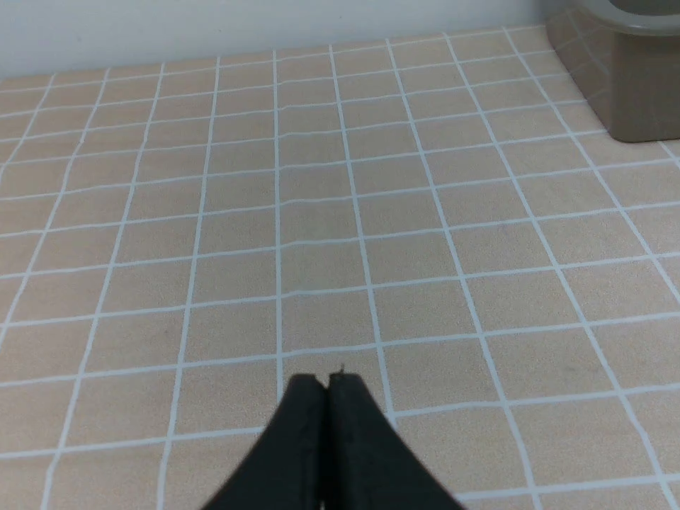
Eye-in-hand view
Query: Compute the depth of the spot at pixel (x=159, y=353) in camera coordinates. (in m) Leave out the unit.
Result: 0.299
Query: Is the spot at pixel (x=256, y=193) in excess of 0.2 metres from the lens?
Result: Yes.
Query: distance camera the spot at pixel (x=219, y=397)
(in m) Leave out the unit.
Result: 0.279
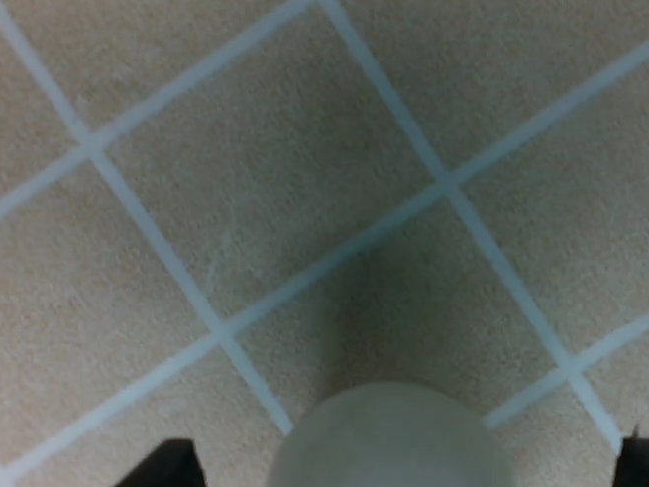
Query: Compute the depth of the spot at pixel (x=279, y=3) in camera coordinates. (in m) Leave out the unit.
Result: 0.151
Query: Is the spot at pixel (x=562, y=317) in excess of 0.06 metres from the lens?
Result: Yes.
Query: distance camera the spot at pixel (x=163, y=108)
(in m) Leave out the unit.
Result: 0.154
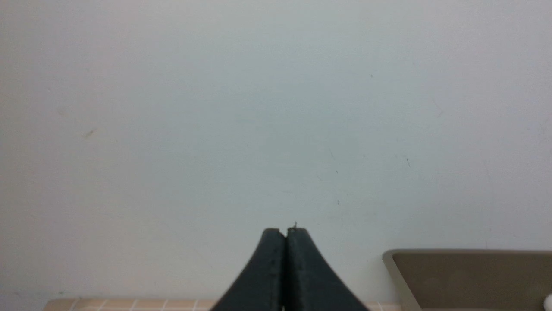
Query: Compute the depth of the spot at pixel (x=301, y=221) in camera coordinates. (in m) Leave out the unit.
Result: 0.576
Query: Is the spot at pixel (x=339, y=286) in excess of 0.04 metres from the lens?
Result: Yes.
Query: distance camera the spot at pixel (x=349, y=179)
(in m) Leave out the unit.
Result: 0.560
